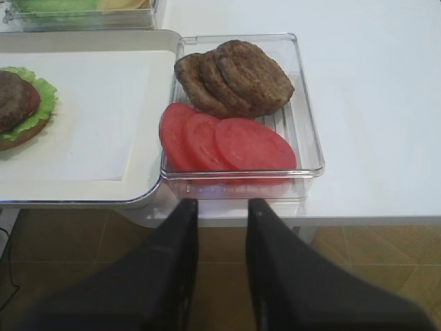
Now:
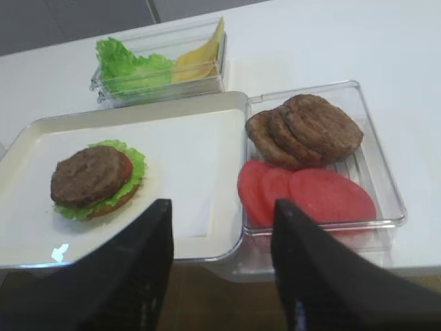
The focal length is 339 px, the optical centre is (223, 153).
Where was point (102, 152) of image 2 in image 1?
[1, 78]
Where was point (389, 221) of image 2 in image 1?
[308, 171]
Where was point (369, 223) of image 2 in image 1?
[288, 172]
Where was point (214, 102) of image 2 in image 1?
[145, 40]
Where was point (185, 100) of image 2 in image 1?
[111, 33]
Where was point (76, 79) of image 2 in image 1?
out of view
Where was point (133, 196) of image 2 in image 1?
[39, 132]
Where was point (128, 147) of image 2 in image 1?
[37, 77]
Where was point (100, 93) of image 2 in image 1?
[7, 11]
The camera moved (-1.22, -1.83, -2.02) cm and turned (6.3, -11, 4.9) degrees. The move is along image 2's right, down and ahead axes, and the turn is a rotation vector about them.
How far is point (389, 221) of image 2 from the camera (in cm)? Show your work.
Same point in image 1: (308, 171)
Lens distortion: small
Corrected for the turn = (308, 171) rotated by (-6.3, 11, -4.9) degrees = (386, 201)
Parallax in y = 201 - 221 = -20 px
Pixels from centre = 201 - 153 = 48 px
Depth = (focal length * move down - pixels from centre * move ahead) / parallax = (339 * (-1.83) - 48 * (-2.02)) / (-20) = (-620.37 - (-96.96)) / (-20) = -523.41 / (-20) = 26.2 cm
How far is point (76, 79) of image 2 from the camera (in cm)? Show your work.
Same point in image 1: out of view, so can't triangulate
Estimated depth ~ 67.0 cm
